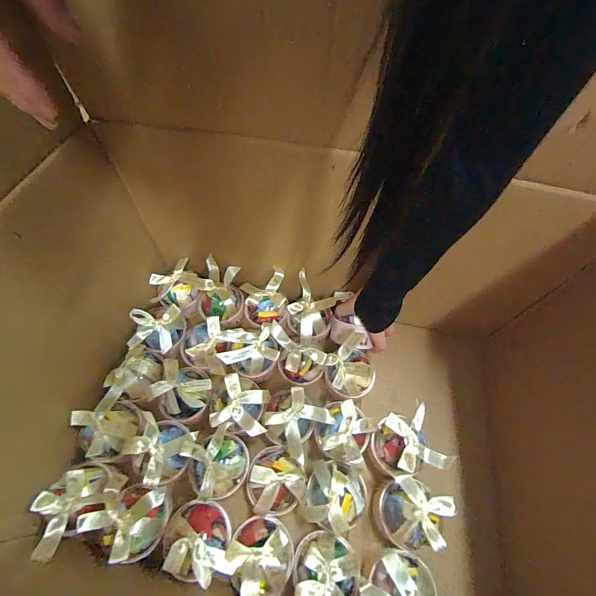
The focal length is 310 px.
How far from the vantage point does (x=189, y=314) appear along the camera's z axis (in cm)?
58.2

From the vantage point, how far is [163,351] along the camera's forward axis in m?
0.51

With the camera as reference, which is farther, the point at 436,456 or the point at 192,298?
the point at 192,298

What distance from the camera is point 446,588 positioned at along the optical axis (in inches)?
16.38

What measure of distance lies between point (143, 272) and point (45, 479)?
318 millimetres

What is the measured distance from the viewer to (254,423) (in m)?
0.45

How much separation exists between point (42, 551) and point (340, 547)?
1.155 feet

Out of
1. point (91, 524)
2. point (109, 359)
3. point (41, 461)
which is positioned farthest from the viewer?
point (109, 359)

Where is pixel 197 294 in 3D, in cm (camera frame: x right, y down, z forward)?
(-19.2, -0.6, 58.7)

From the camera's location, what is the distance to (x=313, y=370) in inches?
19.98

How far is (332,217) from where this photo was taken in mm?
424

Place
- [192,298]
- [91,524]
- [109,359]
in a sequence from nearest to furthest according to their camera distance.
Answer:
[91,524]
[109,359]
[192,298]

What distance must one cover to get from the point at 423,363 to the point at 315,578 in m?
0.37

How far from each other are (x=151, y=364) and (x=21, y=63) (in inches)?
16.46

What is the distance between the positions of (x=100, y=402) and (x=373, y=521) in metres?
0.43

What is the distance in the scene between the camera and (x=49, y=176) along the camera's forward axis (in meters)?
0.34

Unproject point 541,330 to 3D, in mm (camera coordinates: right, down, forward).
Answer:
(343, 46, 430)

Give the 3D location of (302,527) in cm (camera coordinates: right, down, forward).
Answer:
(0.6, 33.8, 45.0)

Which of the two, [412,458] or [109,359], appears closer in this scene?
[412,458]

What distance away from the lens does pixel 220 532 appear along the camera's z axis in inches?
15.69

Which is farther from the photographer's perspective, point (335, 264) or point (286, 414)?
point (335, 264)

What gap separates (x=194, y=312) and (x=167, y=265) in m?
0.10

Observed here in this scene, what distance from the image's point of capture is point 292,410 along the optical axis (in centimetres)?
45.3
